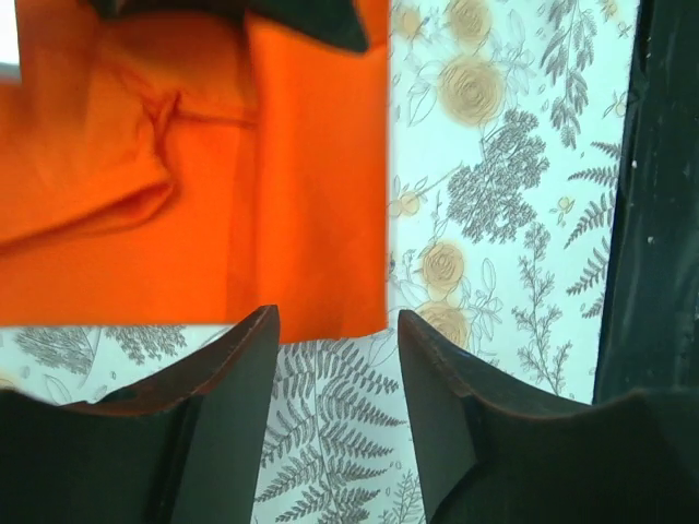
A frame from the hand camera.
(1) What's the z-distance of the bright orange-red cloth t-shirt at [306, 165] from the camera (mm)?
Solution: It's roughly 214 mm from the lens.
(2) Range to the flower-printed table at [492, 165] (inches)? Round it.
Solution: Roughly 10 in.
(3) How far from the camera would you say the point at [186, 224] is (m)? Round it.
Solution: Around 0.22 m.
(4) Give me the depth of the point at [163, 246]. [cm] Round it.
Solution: About 22 cm.
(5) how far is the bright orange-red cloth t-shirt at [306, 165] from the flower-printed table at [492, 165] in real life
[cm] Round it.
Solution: My estimate is 12 cm.
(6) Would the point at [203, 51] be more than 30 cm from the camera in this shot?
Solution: Nope.
